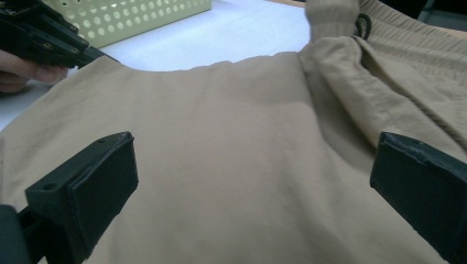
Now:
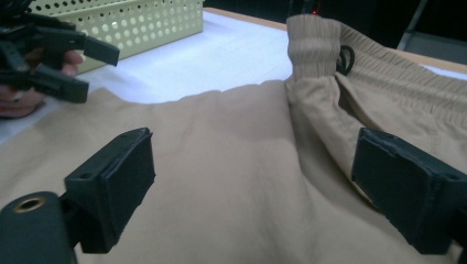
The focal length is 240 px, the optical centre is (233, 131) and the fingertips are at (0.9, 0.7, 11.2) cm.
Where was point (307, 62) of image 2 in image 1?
[326, 20]
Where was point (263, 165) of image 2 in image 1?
[280, 128]
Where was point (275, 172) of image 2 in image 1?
[293, 134]
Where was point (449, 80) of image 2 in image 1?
out of view
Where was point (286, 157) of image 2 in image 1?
[304, 120]
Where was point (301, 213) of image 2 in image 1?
[322, 174]
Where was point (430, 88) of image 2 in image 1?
[453, 54]
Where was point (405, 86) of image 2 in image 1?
[426, 53]
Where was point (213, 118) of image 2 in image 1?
[225, 86]
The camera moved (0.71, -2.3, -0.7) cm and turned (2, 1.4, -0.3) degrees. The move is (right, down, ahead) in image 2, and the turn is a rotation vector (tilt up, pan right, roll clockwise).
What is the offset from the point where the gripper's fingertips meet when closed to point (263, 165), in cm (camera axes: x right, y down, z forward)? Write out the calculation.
Match in image 1: (280, 128)
Lens distortion: small
Corrected for the turn = (280, 128) rotated by (-2, -1.4, 0.3) degrees = (274, 137)
Parallax in y = 137 - 165 = -28 px
Pixels from centre = 137 - 131 = 6 px
Depth = (focal length * move down - pixels from centre * move ahead) / parallax = (240 * (-2.3) - 6 * (-0.7)) / (-28) = (-552 - (-4.2)) / (-28) = -547.8 / (-28) = 19.6 cm
Right of the camera = (x - centre x) * depth / focal length = (263 - 233) * 19.6 / 240 = 2.5 cm
Down from the camera = (y - centre y) * depth / focal length = (165 - 131) * 19.6 / 240 = 2.8 cm
Offset = (right, down, depth) - fingertips = (2.5, 2.8, 19.6) - (0.9, 0.7, 11.2) = (1.6, 2.1, 8.4) cm
Between the fingers? no
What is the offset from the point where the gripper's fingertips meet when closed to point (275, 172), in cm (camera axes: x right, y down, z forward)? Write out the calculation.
Match in image 1: (293, 134)
Lens distortion: small
Corrected for the turn = (293, 134) rotated by (-2, -1.4, 0.3) degrees = (287, 143)
Parallax in y = 143 - 172 = -29 px
Pixels from centre = 143 - 131 = 12 px
Depth = (focal length * move down - pixels from centre * move ahead) / parallax = (240 * (-2.3) - 12 * (-0.7)) / (-29) = (-552 - (-8.4)) / (-29) = -543.6 / (-29) = 18.7 cm
Right of the camera = (x - centre x) * depth / focal length = (275 - 233) * 18.7 / 240 = 3.3 cm
Down from the camera = (y - centre y) * depth / focal length = (172 - 131) * 18.7 / 240 = 3.2 cm
Offset = (right, down, depth) - fingertips = (3.3, 3.2, 18.7) - (0.9, 0.7, 11.2) = (2.4, 2.5, 7.5) cm
Between the fingers? no
